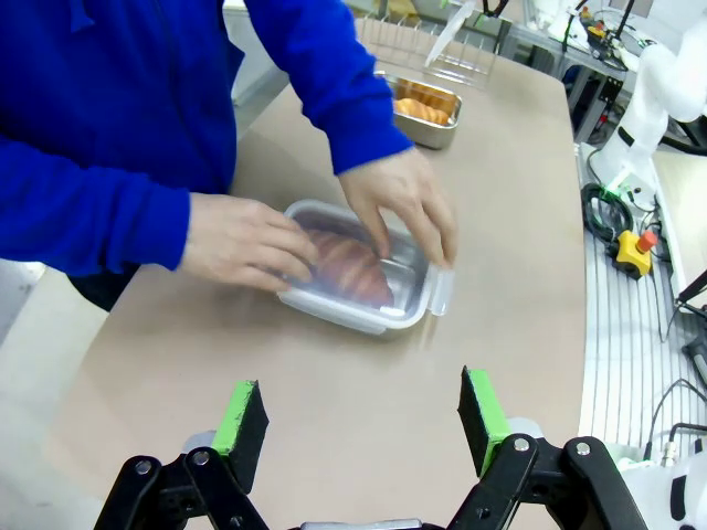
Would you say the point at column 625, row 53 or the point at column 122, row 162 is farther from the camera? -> point at column 625, row 53
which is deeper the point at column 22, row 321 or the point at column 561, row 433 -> point at column 22, row 321
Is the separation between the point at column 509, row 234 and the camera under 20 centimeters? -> nope
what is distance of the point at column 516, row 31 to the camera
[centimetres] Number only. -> 145
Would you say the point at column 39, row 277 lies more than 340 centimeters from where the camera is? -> nope
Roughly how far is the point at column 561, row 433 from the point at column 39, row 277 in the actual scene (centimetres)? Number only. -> 197
